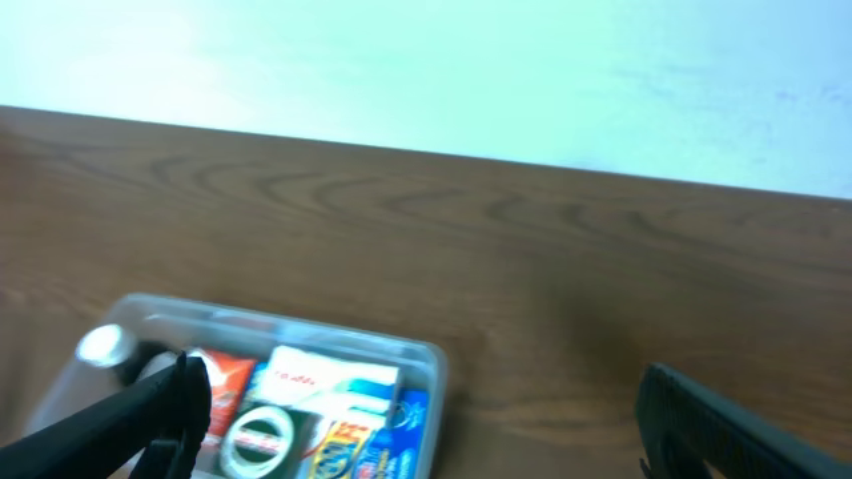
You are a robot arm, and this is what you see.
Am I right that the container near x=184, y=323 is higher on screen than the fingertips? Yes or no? Yes.
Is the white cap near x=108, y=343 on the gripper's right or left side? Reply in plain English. That's left.
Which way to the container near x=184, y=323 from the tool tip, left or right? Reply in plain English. That's left.
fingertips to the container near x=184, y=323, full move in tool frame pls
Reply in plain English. It's 236 mm to the left, 182 mm down and 276 mm forward in the gripper's frame.
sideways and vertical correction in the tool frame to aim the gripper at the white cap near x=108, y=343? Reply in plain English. Aligning the claw with the white cap near x=108, y=343 in the gripper frame takes 265 mm to the left and 160 mm down.
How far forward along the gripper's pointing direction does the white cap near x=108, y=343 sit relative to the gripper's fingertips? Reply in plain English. Roughly 217 mm.
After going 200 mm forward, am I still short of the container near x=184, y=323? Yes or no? yes
